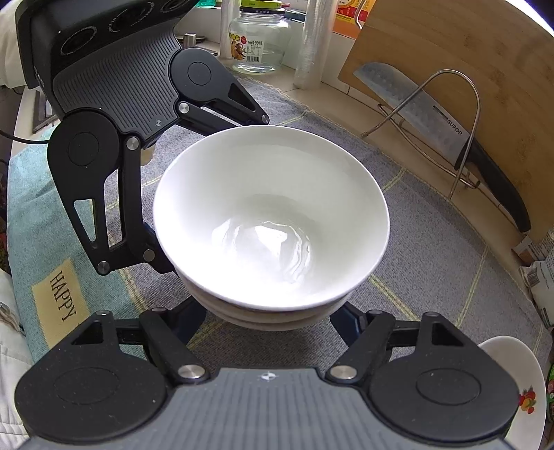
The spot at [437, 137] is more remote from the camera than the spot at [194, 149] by 12 cm.
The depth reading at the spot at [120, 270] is 18 cm.
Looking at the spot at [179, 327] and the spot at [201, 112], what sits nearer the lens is the spot at [179, 327].
